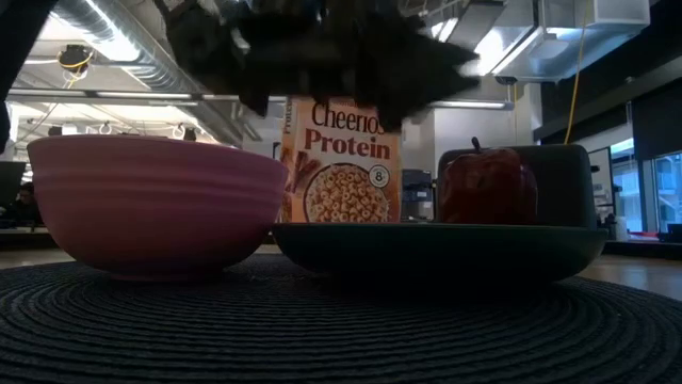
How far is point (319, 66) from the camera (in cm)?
29.6
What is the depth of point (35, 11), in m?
0.384
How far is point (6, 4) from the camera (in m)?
0.361
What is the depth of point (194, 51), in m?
0.315
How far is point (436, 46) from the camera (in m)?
0.257
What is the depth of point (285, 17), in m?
0.328
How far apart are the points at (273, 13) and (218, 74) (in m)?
0.076
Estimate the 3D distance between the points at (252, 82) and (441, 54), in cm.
17.7
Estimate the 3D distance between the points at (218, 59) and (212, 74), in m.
0.015
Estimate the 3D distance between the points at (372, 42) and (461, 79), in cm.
9.1
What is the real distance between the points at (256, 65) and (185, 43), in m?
0.066
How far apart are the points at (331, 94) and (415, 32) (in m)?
0.087
